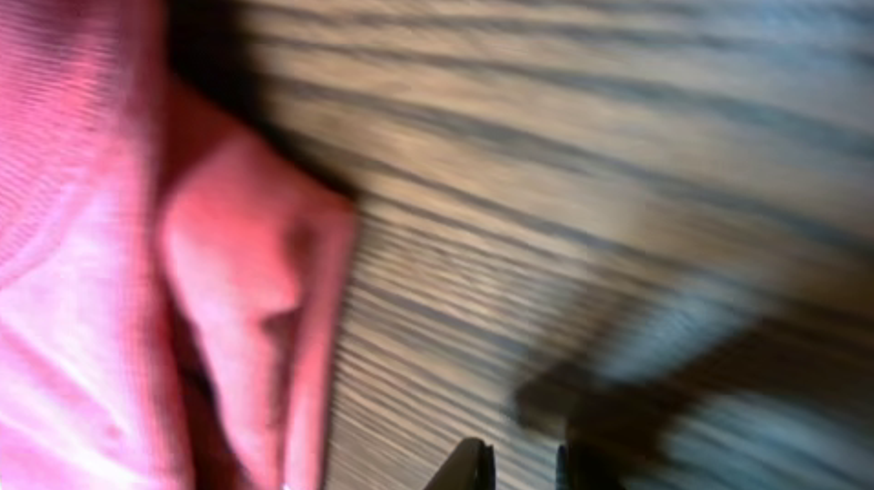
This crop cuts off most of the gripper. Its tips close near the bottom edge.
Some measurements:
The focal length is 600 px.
fingertip aim correction toward the coral cloth at (149, 245) - left: 2.3 inches / up: 1.3 inches
fingers to the coral cloth at (149, 245) forward along the gripper's pointing direction - 0.5 inches
